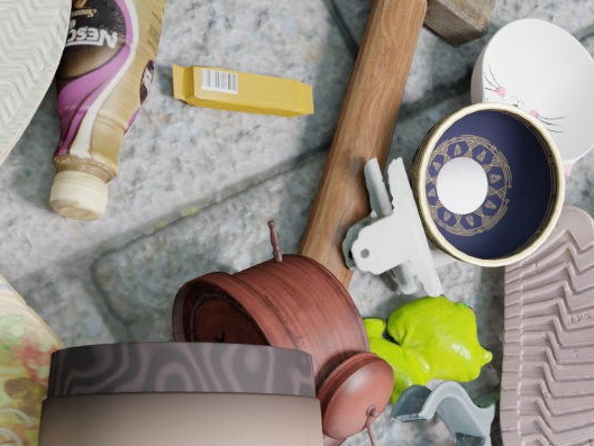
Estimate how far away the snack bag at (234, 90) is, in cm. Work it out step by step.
Edges: (172, 83), (313, 101)
Physical size ≈ 9.7 cm
Size in pixels = √((313 - 172)² + (101 - 83)²) = 142 px
Focal length ≈ 1030 px
Distance = focal length × physical size / size in pixels = 1030 × 9.7 / 142 = 70.4 cm
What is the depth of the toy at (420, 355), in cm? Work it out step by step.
Edges: (371, 351), (474, 312)
Physical size ≈ 7.8 cm
Size in pixels = √((474 - 371)² + (351 - 312)²) = 110 px
Distance = focal length × physical size / size in pixels = 1030 × 7.8 / 110 = 73.0 cm
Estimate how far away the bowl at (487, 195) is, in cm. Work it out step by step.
Edges: (489, 103), (490, 268)
Physical size ≈ 11.8 cm
Size in pixels = √((490 - 489)² + (268 - 103)²) = 165 px
Distance = focal length × physical size / size in pixels = 1030 × 11.8 / 165 = 73.7 cm
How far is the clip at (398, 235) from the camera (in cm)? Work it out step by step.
Edges: (372, 158), (428, 296)
Physical size ≈ 10.0 cm
Size in pixels = √((428 - 372)² + (296 - 158)²) = 149 px
Distance = focal length × physical size / size in pixels = 1030 × 10.0 / 149 = 69.1 cm
